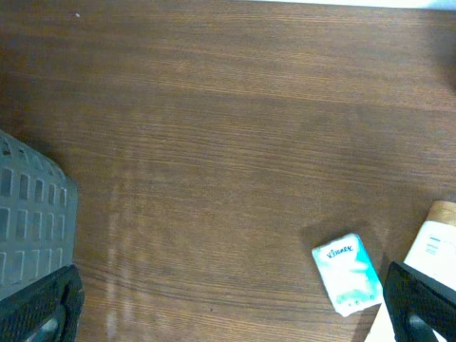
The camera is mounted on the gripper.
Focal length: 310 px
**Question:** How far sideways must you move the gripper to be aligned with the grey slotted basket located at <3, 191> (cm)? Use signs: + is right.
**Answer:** -19.7

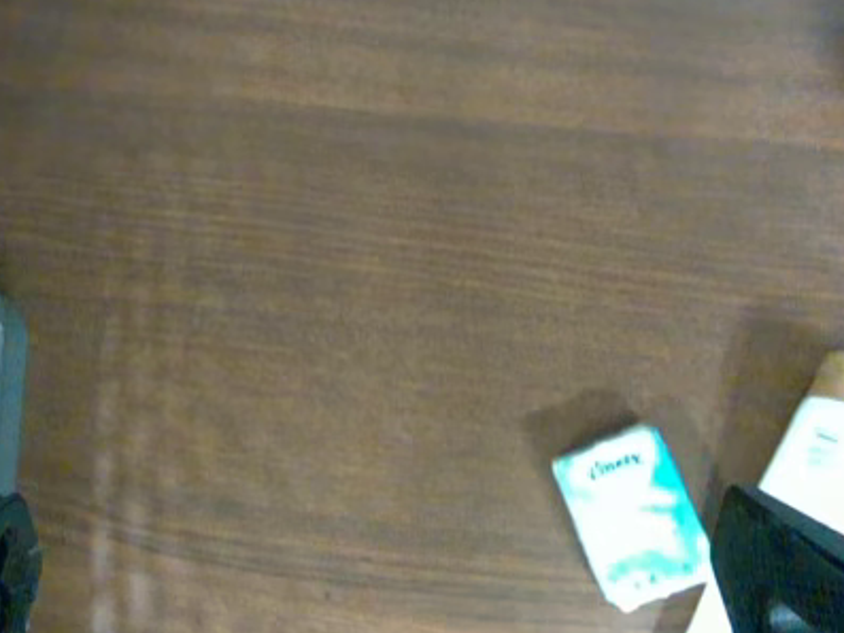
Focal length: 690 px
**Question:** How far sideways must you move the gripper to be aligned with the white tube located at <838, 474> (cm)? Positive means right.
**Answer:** 21.3

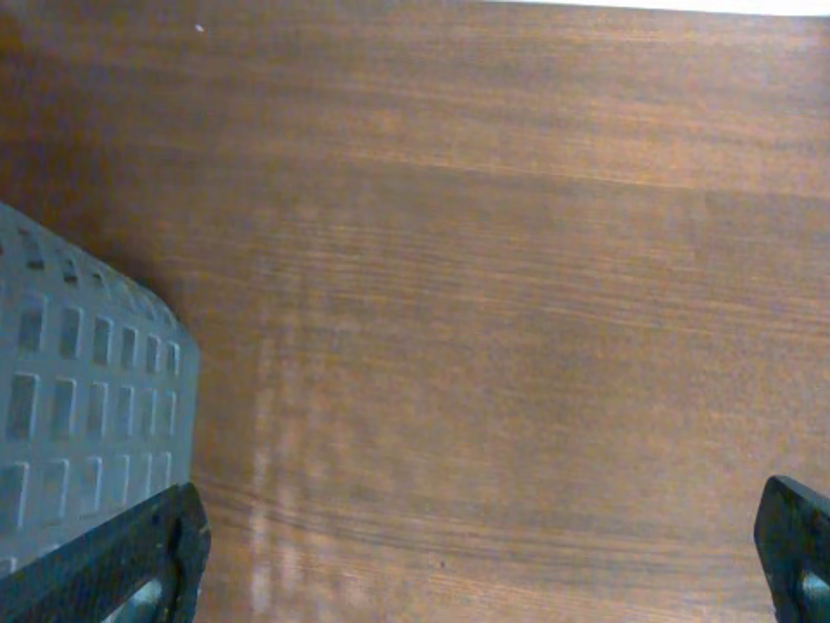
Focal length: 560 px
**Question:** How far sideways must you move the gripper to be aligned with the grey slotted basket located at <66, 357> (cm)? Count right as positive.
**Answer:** -19.7

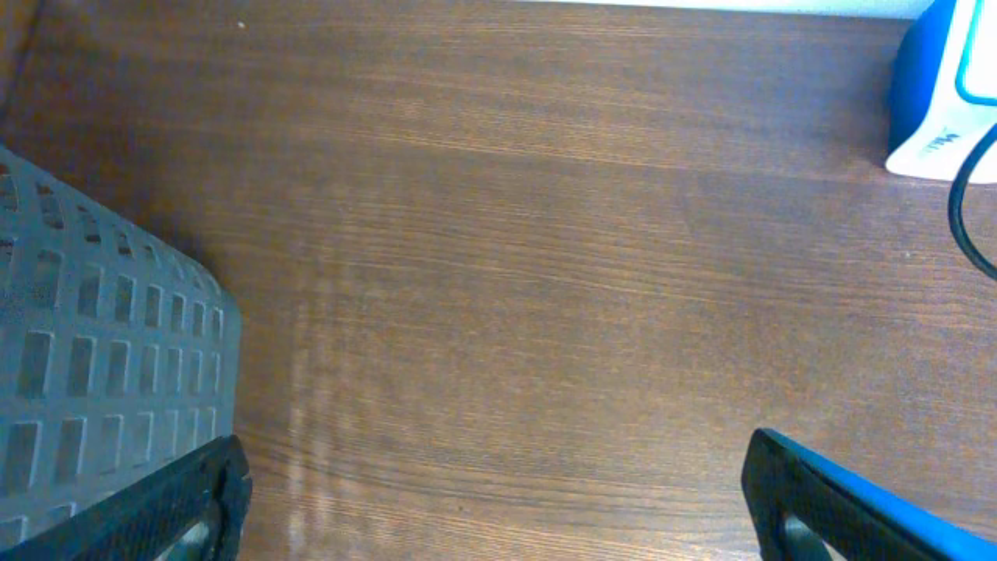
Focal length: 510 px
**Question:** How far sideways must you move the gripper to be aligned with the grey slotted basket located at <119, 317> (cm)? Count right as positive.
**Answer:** -19.7

